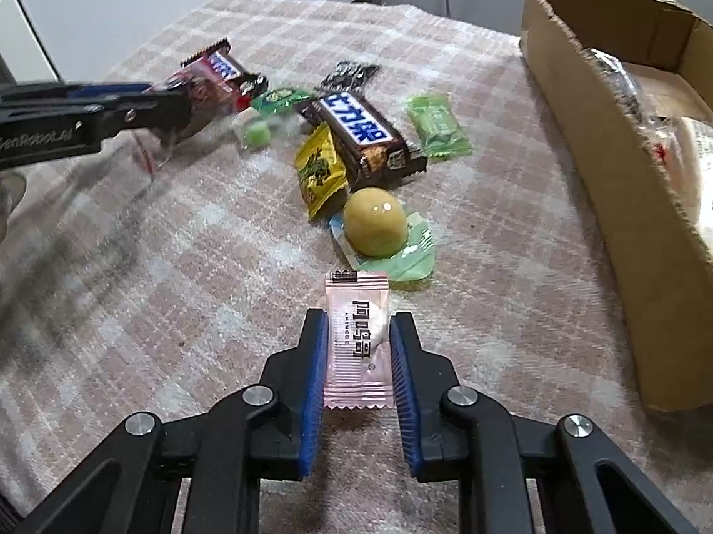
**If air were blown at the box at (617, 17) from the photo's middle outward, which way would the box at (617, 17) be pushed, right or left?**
right

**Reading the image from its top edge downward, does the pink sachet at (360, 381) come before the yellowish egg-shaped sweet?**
no

